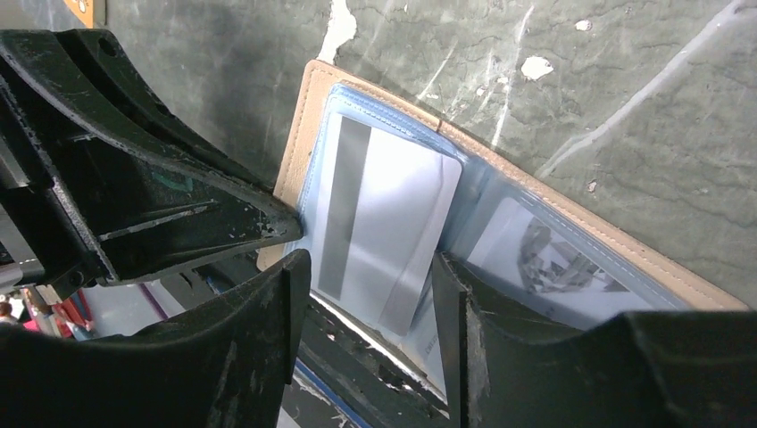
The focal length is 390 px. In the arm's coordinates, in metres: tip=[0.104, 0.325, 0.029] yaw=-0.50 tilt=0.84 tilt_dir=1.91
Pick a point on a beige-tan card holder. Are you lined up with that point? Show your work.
Beige-tan card holder: at (697, 293)
Going straight down, the gripper lands at: (385, 252)
Error right in the image ~ 0.097 m
Error up in the image ~ 0.012 m, ignoring height (the point only appears below the landing spot because of the viewpoint)
Image right, in the arm's axes = (cos(yaw), sin(yaw)) = (cos(-0.50), sin(-0.50)) = (0.878, -0.479)
Image up, in the arm's axes = (-sin(yaw), cos(yaw)) = (0.479, 0.878)
Move = error right * image right + error up * image up = 0.097 * (0.878, -0.479) + 0.012 * (0.479, 0.878) = (0.091, -0.036) m
Target = tip + move = (0.104, 0.325) + (0.091, -0.036) = (0.195, 0.289) m
Distance to move = sqrt(0.091**2 + (-0.036)**2) = 0.098 m
Lined up (within 0.02 m)? 0.098 >= 0.02, so no
